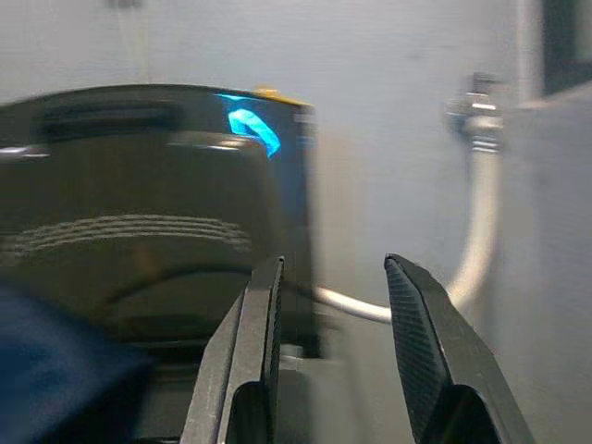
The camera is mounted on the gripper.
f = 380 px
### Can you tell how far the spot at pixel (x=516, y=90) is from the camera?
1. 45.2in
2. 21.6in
2.

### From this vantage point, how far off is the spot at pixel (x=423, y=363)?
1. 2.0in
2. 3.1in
2.

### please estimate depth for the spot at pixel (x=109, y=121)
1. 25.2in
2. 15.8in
2.

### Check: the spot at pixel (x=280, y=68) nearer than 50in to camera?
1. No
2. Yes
2.

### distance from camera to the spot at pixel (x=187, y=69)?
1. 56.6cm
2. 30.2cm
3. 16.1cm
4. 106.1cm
1.

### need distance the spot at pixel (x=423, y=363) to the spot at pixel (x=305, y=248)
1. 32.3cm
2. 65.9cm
1.

